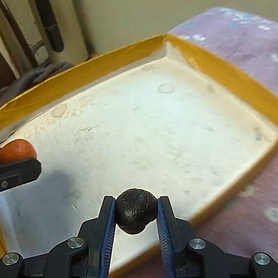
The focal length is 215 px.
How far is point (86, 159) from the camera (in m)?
0.220
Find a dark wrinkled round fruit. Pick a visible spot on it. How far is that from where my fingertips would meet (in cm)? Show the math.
Where the fingertips would meet: at (135, 206), depth ≈ 12.9 cm
Dark wrinkled round fruit: at (136, 211), depth ≈ 10.8 cm
Ahead = object depth - fingertip depth = 10.8 - 12.9 = -2.1 cm
Right of the fingertips ≈ 0.0 cm
Down from the fingertips ≈ -0.3 cm
Straight-line distance = √(ahead² + right² + down²) = √((-2.1)² + 0.0² + (-0.3)²) = 2.1 cm
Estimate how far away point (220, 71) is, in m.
0.251
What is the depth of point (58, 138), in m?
0.242
